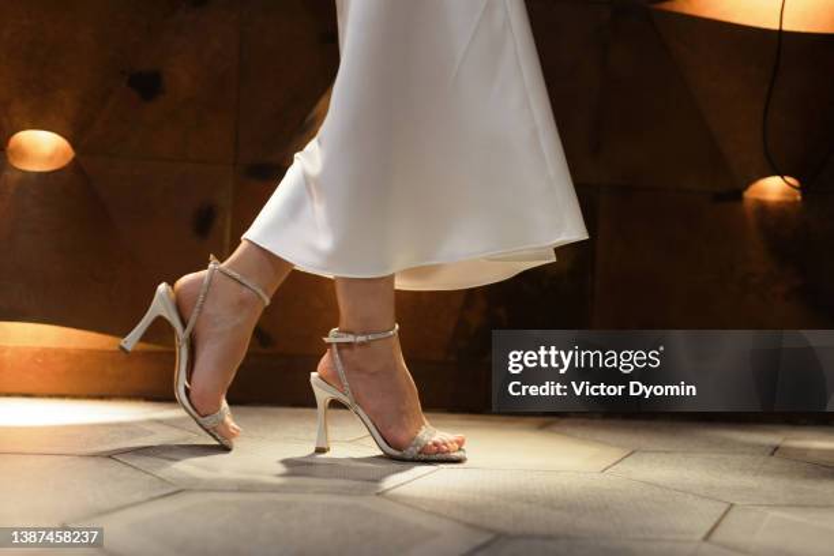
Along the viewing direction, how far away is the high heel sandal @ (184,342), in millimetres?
1387
